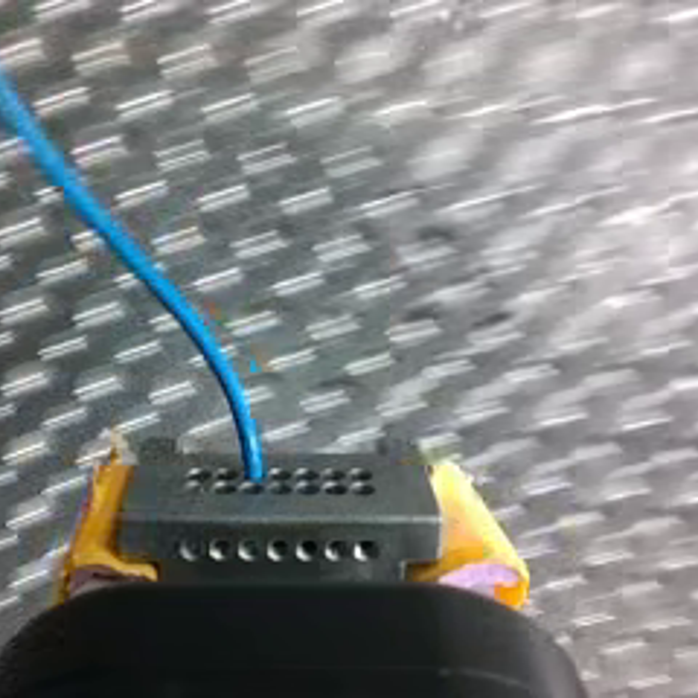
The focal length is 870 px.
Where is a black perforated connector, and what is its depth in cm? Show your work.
Location: (335, 522)
Edge pixels: (123, 510), (437, 510)
Size in the image = 437 − 123 = 314 px
Real size ≈ 4.1 cm
Depth = focal length × real size ÷ size in the image = 870 × 4.1 ÷ 314 = 11.4 cm
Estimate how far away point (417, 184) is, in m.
0.207
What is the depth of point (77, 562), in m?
0.114
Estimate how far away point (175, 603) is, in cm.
8.3
